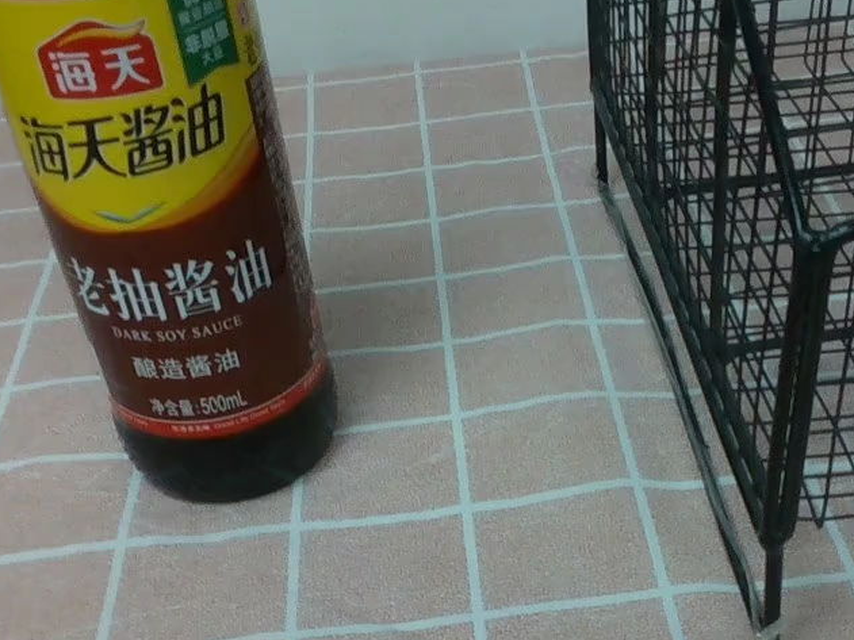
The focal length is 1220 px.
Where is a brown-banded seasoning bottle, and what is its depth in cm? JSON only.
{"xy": [165, 248], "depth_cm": 31.3}
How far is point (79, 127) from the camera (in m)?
0.288
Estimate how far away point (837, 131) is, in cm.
50.6
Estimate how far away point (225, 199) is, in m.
0.311
